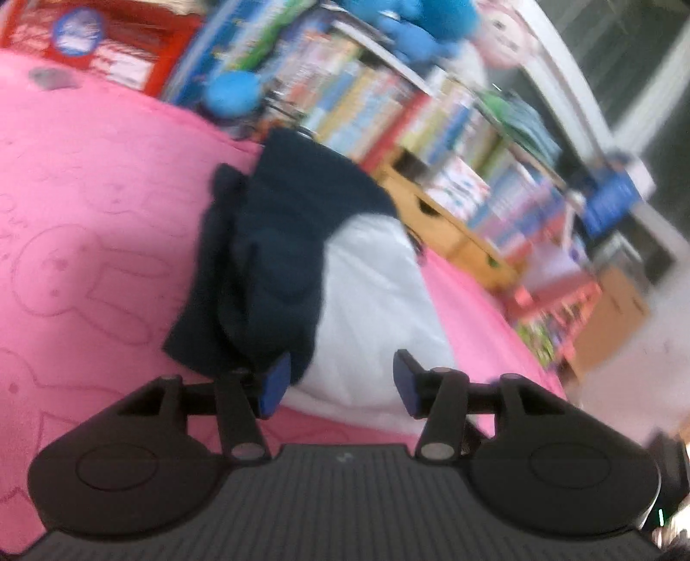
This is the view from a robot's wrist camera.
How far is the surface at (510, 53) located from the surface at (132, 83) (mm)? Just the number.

664

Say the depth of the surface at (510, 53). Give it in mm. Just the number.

457

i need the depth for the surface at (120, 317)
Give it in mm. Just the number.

147

